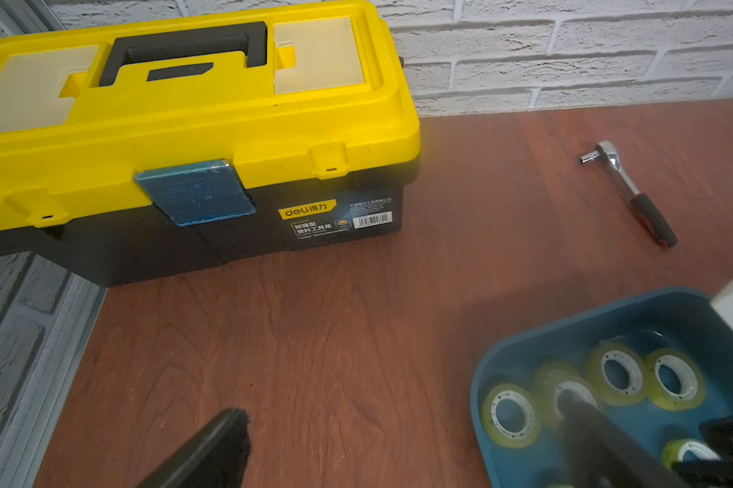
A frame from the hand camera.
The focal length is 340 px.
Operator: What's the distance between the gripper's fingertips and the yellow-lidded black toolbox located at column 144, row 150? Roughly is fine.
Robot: 26 cm
